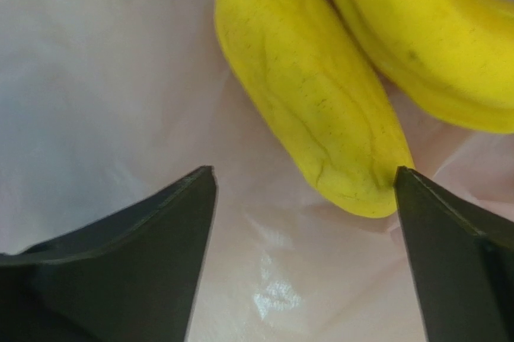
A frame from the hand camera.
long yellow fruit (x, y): (316, 90)
